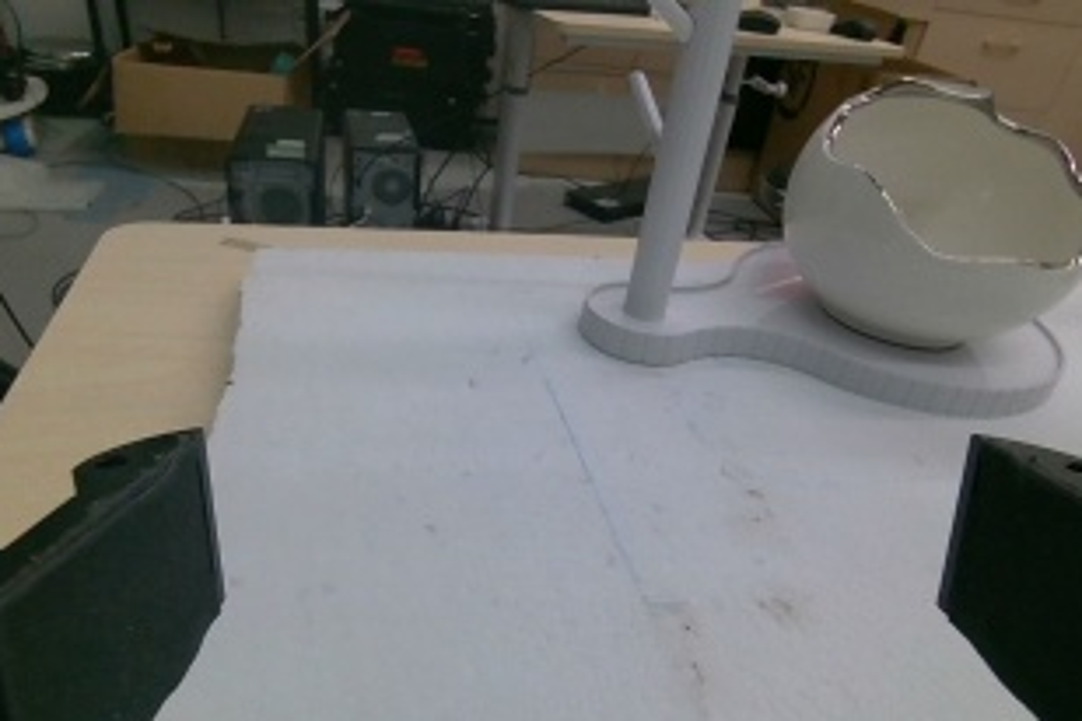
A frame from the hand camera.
1. I'm about to grab the white egg-shaped ceramic bowl @ (943,215). How wide is it in m?
0.127 m wide.
2. camera to the white egg-shaped ceramic bowl @ (943,215) distance pls
Give it in m.
Roughly 0.401 m from the viewpoint.
